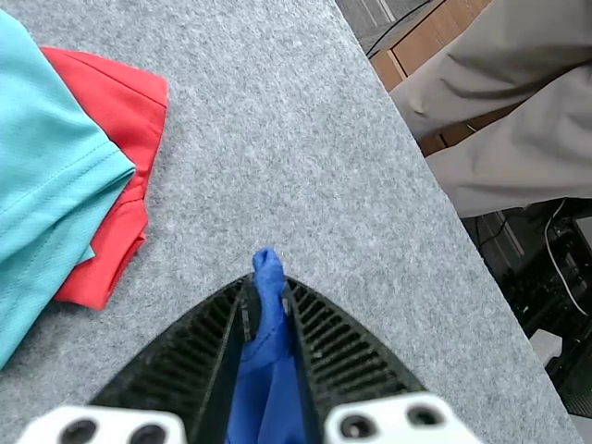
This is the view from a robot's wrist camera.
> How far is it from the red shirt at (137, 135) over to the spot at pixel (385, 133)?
I get 18.1 centimeters.
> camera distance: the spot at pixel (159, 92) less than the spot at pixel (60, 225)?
no
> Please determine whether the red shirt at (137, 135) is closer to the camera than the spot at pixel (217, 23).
yes
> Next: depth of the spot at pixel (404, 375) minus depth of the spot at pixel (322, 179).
My estimate is -19.0 centimeters.
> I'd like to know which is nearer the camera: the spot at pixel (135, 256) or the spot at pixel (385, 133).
The spot at pixel (135, 256), I think.
